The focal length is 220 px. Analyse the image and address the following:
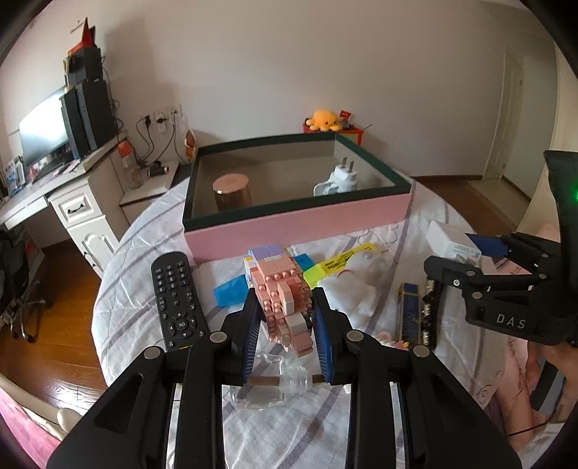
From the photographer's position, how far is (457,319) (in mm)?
161

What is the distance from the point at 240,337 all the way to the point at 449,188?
256.9 cm

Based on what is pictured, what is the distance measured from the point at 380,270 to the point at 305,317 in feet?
0.379

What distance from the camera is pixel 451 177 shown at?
1.944m

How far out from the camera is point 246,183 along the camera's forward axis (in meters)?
0.255

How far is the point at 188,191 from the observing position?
9.78 inches

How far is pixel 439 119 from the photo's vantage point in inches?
56.14

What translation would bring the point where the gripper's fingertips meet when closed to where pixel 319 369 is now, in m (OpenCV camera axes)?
(0.028, 0.067, 0.018)

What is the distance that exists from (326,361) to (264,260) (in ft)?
0.181

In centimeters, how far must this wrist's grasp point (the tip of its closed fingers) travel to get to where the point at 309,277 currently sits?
7.9

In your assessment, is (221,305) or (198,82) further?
(198,82)

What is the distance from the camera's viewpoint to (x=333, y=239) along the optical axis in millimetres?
259

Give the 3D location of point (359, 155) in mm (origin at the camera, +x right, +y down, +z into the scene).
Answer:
(131, -141, 349)

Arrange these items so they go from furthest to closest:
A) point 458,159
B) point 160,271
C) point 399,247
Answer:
point 458,159 → point 399,247 → point 160,271

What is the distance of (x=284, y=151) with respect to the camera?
1.343 ft

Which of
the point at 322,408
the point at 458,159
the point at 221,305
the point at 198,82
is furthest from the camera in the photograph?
the point at 458,159

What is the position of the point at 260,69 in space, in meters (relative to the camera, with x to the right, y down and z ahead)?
(-0.129, -0.940, 0.979)

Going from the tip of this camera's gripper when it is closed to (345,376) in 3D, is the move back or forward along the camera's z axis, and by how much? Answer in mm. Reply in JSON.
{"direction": "back", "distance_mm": 69}

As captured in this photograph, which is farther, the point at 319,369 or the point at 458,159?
the point at 458,159

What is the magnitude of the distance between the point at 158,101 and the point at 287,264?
133.0cm

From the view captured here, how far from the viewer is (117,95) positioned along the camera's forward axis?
79.9 cm

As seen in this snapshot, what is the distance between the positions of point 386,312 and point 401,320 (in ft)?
0.065

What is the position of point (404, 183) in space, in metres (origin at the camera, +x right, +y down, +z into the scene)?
(0.158, -0.070, 0.255)

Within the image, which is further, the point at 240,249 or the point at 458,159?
the point at 458,159

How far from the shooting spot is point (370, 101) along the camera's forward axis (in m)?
1.244

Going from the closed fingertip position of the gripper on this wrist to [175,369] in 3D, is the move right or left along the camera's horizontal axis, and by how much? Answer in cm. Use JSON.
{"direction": "left", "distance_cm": 3.7}

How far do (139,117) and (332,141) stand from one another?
117.4cm
